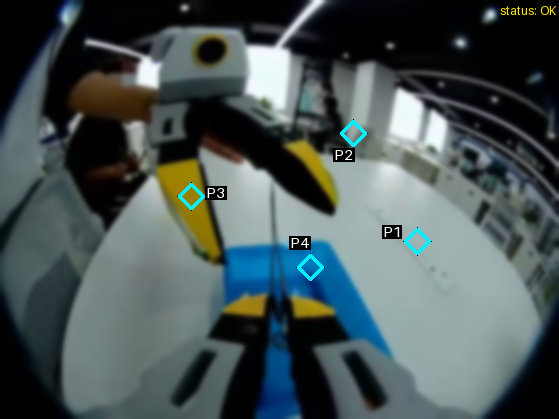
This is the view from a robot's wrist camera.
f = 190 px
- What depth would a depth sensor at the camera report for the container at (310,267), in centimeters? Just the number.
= 22.5
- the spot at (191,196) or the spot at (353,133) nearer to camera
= spot at (191,196)
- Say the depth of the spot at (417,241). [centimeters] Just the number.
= 31.9
